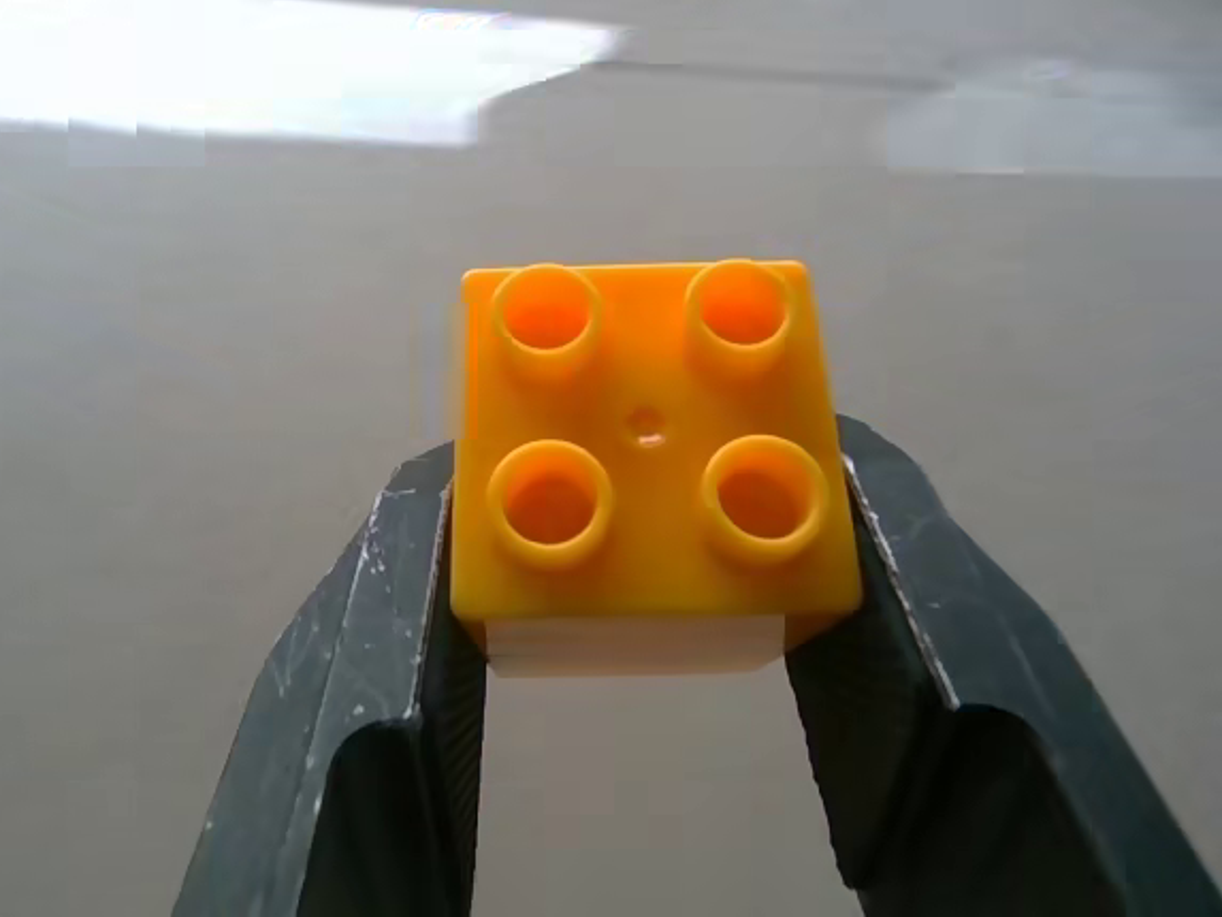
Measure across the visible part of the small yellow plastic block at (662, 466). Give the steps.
Real size ≈ 3.3 cm
Edges: (454, 471), (838, 462)
Size in pixels = √((838 - 454)² + (471 - 462)²) = 384 px
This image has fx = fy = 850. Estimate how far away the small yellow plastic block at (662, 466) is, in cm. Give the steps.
Distance = focal length × real size / size in pixels = 850 × 3.3 / 384 = 7.3 cm
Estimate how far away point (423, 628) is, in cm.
6.6
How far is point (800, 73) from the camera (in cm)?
25.1
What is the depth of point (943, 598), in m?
0.064
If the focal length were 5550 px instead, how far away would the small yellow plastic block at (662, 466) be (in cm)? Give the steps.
Distance = focal length × real size / size in pixels = 5550 × 3.3 / 384 = 47.7 cm
